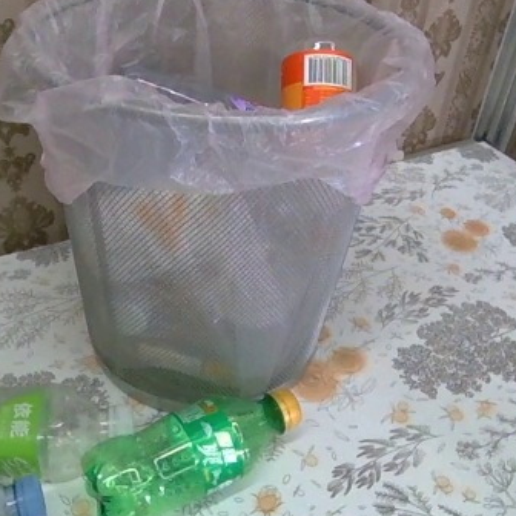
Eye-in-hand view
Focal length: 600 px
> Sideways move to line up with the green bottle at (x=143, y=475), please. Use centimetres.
left by 5.6 cm
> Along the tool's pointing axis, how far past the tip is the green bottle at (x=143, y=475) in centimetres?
20.7 cm
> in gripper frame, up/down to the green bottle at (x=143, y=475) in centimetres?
down by 25.1 cm
